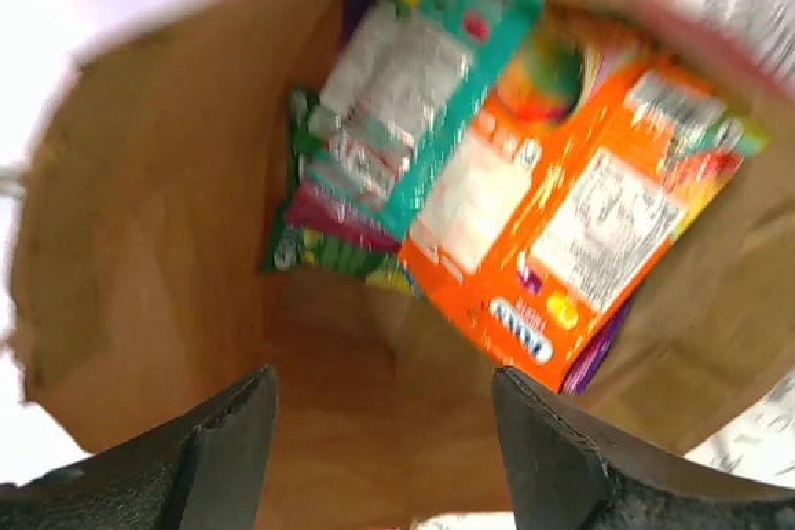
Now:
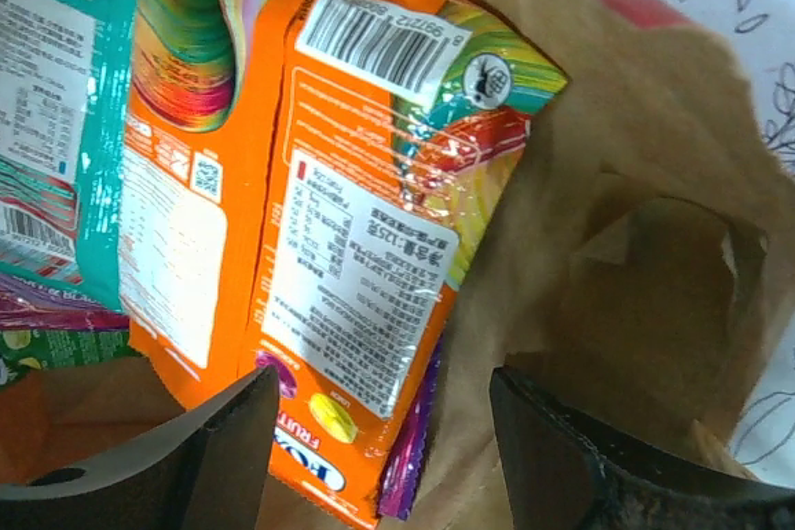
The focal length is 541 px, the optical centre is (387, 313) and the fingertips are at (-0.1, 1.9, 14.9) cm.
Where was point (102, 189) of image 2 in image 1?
[433, 154]
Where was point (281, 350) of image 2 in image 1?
[539, 265]
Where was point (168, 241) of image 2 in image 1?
[479, 190]
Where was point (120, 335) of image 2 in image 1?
[365, 258]
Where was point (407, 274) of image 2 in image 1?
[647, 230]
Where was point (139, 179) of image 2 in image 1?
[471, 150]
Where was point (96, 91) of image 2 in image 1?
[458, 96]
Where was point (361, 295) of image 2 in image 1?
[612, 237]
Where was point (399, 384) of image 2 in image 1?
[617, 294]
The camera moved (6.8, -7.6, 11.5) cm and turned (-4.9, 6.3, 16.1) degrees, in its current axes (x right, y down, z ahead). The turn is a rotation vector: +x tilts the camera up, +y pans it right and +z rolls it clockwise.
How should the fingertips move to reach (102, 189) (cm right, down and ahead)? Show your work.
Match in image 1: (433, 154)
Lens distortion: small
With the camera's turn undone = (433, 154) rotated by (4.9, -6.3, -16.1) degrees = (321, 104)
Parallax in x = 321 − 102 = 219 px
Pixels from centre = 321 − 387 = -66 px
Depth = (focal length × move right − pixels from centre × move ahead) ÷ parallax = (541 × 6.8 − (-66) × 11.5) ÷ 219 = (3678.8 − (-759)) ÷ 219 = 4437.8 ÷ 219 = 20.3 cm
Right of the camera = (x − centre x) × depth ÷ focal length = (102 − 387) × 20.3 ÷ 541 = -10.7 cm
Down from the camera = (y − centre y) × depth ÷ focal length = (189 − 313) × 20.3 ÷ 541 = -4.7 cm
Offset = (right, down, depth) − fingertips = (-10.7, -4.7, 20.3) − (-0.1, 1.9, 14.9) = (-10.6, -6.6, 5.4) cm
Between the fingers? no
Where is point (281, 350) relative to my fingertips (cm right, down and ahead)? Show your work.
Match in image 1: (539, 265)
Lens distortion: small
With the camera's turn undone = (539, 265) rotated by (4.9, -6.3, -16.1) degrees = (454, 188)
Parallax in x = 454 − 281 = 173 px
Pixels from centre = 454 − 387 = 67 px
Depth = (focal length × move right − pixels from centre × move ahead) ÷ parallax = (541 × 6.8 − 67 × 11.5) ÷ 173 = (3678.8 − 770.5) ÷ 173 = 2908.3 ÷ 173 = 16.8 cm
Right of the camera = (x − centre x) × depth ÷ focal length = (281 − 387) × 16.8 ÷ 541 = -3.3 cm
Down from the camera = (y − centre y) × depth ÷ focal length = (350 − 313) × 16.8 ÷ 541 = 1.1 cm
Offset = (right, down, depth) − fingertips = (-3.3, 1.1, 16.8) − (-0.1, 1.9, 14.9) = (-3.2, -0.8, 1.9) cm
Between the fingers? no
